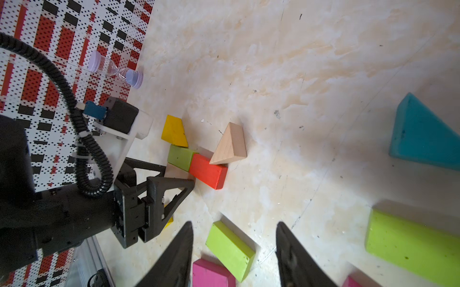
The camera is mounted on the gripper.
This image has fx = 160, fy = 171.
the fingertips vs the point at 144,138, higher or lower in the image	lower
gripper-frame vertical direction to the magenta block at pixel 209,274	down
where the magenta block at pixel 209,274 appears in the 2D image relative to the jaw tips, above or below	below
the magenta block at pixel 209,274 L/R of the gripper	left
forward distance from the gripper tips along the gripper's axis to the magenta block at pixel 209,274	4.7cm
